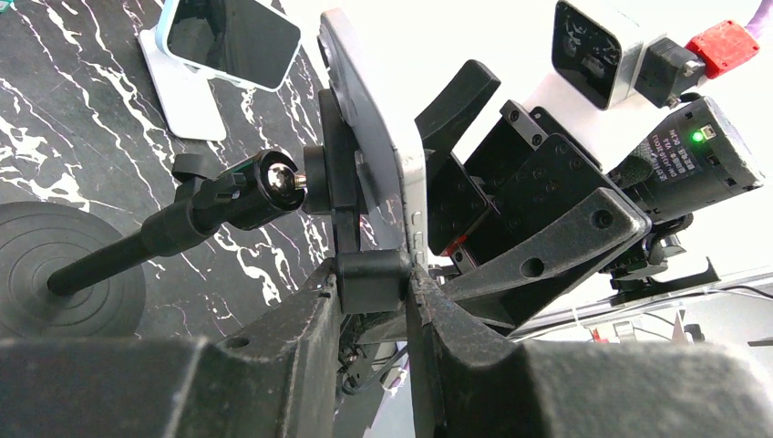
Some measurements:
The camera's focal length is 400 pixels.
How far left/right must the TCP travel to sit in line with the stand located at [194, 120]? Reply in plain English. Just about 182 millimeters left.
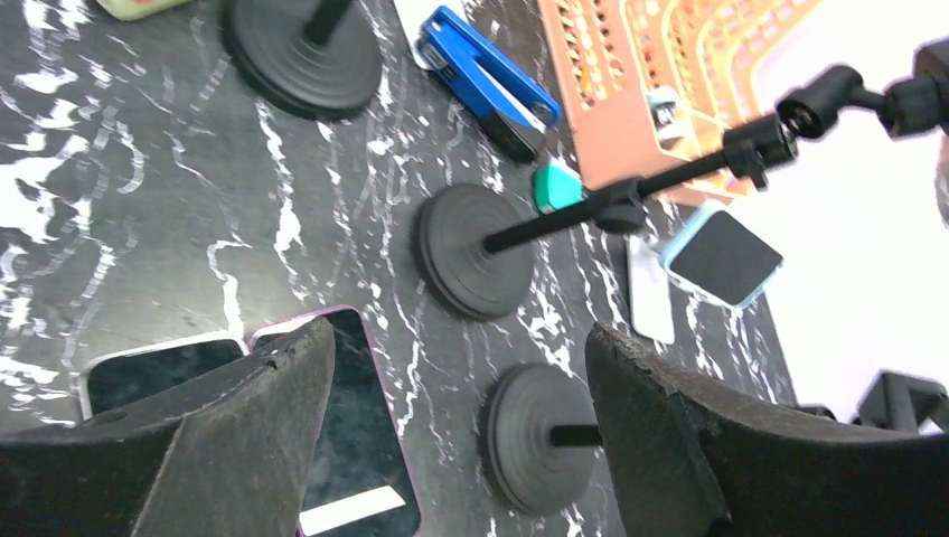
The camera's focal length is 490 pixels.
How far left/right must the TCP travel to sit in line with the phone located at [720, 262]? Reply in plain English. Just about 244 millimeters right.
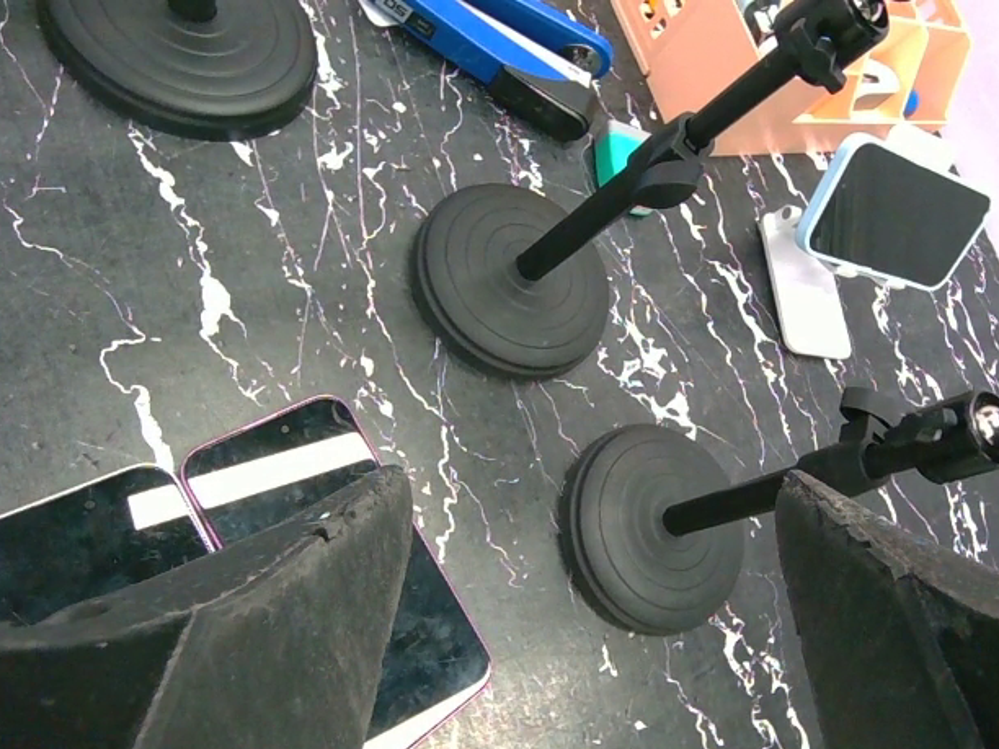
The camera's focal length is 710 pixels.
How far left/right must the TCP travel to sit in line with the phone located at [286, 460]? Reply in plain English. Just about 128 millimeters left.
